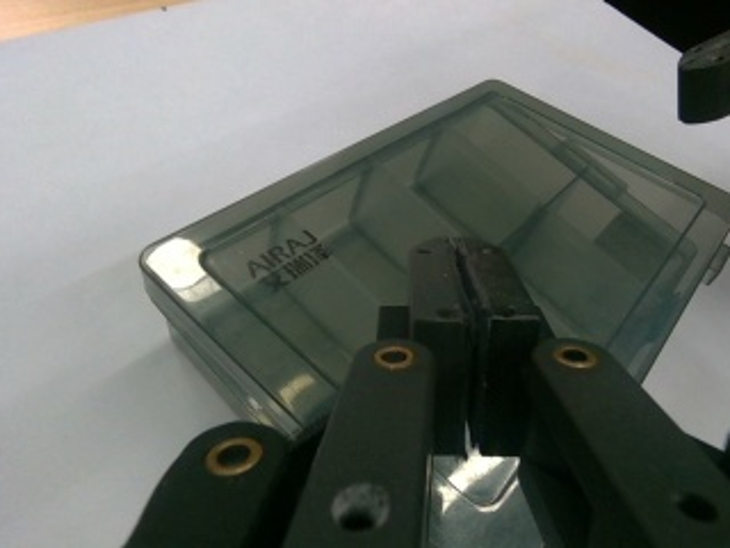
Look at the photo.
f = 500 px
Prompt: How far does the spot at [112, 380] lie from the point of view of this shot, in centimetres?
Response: 17.5 cm.

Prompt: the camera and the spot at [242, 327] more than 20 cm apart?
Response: Nope.

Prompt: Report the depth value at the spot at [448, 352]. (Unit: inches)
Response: 3.1 in.

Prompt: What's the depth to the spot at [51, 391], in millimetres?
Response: 169 mm.

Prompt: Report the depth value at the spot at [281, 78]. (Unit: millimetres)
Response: 289 mm.

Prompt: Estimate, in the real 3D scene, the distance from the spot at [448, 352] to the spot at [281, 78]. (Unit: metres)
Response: 0.252 m.

